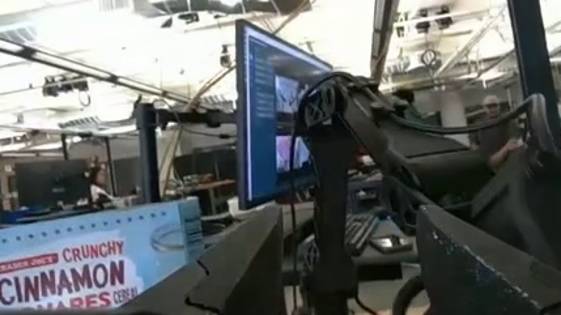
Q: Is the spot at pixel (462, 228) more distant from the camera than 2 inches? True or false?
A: true
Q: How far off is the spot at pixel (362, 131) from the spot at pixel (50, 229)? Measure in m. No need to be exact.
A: 0.32
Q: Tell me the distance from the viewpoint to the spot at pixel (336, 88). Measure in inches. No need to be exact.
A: 18
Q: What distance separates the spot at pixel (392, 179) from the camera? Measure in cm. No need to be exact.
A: 31
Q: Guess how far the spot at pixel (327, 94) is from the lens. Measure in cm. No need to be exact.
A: 47
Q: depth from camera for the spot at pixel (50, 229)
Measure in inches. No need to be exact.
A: 17
